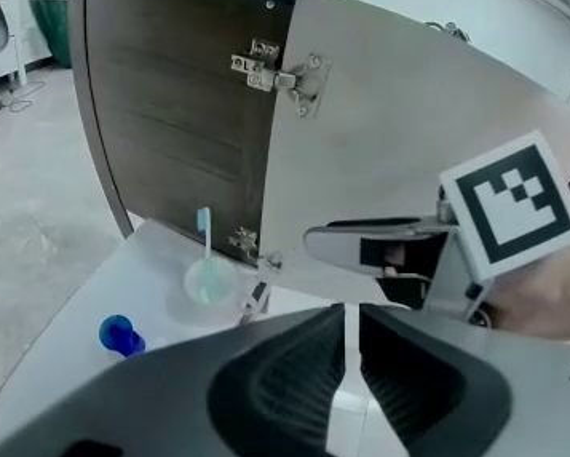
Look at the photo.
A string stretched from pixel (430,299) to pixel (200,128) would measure 342 mm.
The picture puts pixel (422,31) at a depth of 135 mm.
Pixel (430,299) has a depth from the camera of 142 mm.
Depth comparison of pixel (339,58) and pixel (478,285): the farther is pixel (339,58).
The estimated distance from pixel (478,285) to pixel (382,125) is 167 mm.
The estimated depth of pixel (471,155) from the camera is 190 mm.
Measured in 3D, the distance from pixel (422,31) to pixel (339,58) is 78 mm.
